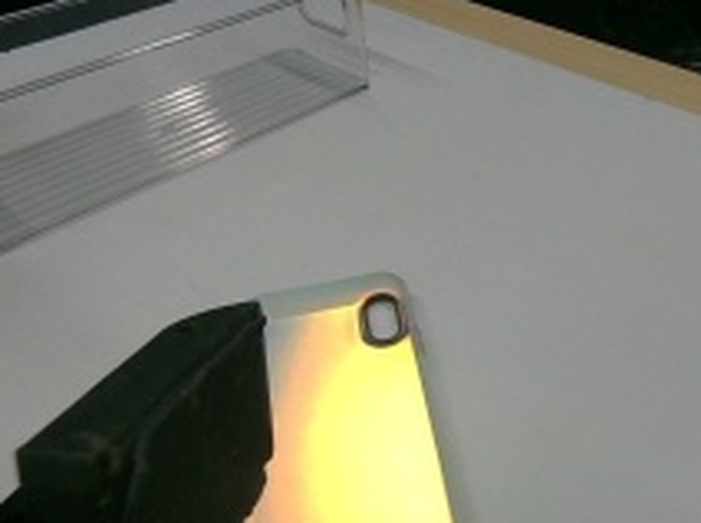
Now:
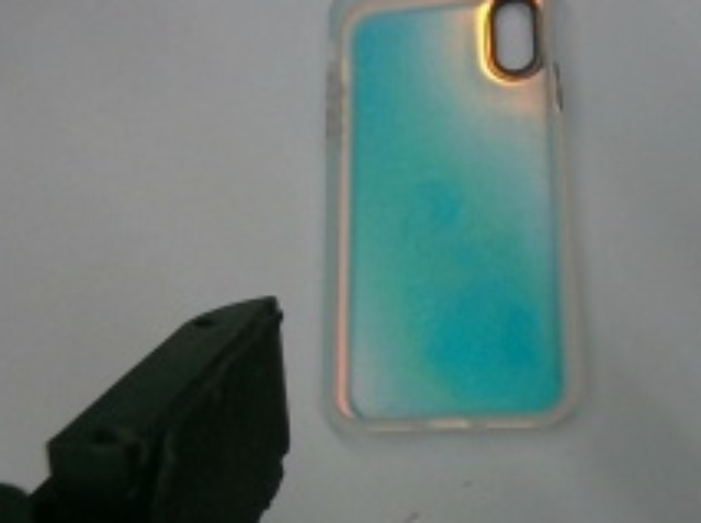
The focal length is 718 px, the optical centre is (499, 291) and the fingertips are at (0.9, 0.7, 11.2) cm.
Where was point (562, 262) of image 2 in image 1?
[441, 454]
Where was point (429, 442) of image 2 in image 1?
out of view
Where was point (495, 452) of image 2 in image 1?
out of view
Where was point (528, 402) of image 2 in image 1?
out of view
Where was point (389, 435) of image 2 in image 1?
out of view
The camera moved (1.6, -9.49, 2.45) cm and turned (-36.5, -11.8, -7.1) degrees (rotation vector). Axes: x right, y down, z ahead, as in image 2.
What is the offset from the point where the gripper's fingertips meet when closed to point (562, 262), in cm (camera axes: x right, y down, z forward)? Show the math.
In image 1: (441, 454)
Lens distortion: small
Without the rotation = (441, 454) rotated by (36.5, 11.8, 7.1) degrees = (605, -24)
Shift in y = -24 - 262 = -286 px
Pixels from centre = -24 - 291 = -315 px
Depth = (focal length · move down - pixels from centre · move ahead) / shift = (718 · (-9.49) - (-315) · 2.45) / (-286) = (-6813.82 - (-771.75)) / (-286) = -6042.07 / (-286) = 21.1 cm
Right of the camera = (x - centre x) · depth / focal length = (562 - 499) · 21.1 / 718 = 1.9 cm
Down from the camera = (y - centre y) · depth / focal length = (262 - 291) · 21.1 / 718 = -0.9 cm
Offset = (right, down, depth) - fingertips = (1.9, -0.9, 21.1) - (0.9, 0.7, 11.2) = (1.0, -1.6, 9.9) cm
Between the fingers? no
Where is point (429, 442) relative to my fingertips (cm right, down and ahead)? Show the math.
In image 1: out of view, so can't triangulate
Depth by eye ≈ 20.8 cm
Right of the camera = (x - centre x) · depth / focal length = (429 - 499) · 20.8 / 718 = -2.0 cm
Down from the camera = (y - centre y) · depth / focal length = (442 - 291) · 20.8 / 718 = 4.4 cm
Offset = (right, down, depth) - fingertips = (-2.0, 4.4, 20.8) - (0.9, 0.7, 11.2) = (-2.9, 3.7, 9.6) cm
Between the fingers? no
